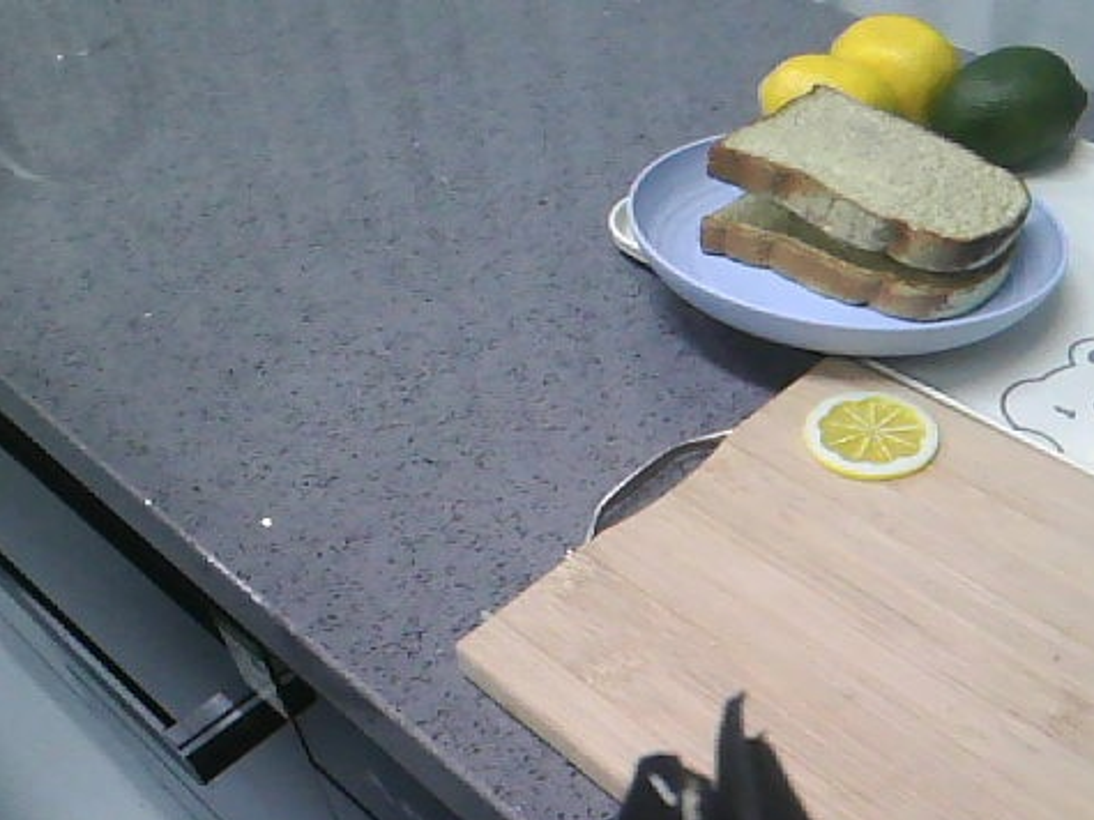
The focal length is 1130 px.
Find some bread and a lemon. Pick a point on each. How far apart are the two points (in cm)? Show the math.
Bread: at (754, 229), depth ≈ 57.4 cm
Lemon: at (867, 436), depth ≈ 49.3 cm
Difference in the image plane ≈ 12.0 cm
Depth difference = 57.4 - 49.3 = 8.1 cm
Distance = sqrt(difference in the image plane^2 + depth difference^2) = sqrt(12.0^2 + 8.1^2) = 14.5 cm
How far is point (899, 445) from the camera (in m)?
0.488
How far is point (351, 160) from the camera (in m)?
0.710
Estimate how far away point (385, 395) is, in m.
0.547
